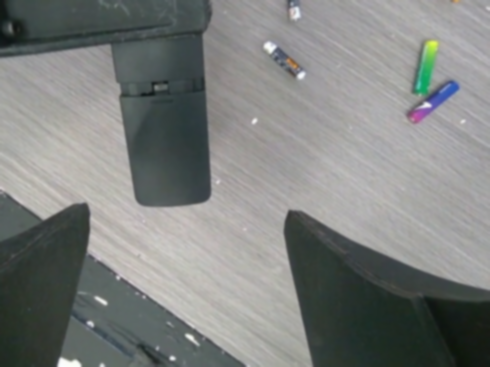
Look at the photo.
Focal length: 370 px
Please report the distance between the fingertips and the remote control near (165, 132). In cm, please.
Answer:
4.0
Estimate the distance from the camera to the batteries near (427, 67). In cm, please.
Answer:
29.5
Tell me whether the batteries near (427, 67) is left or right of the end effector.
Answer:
right
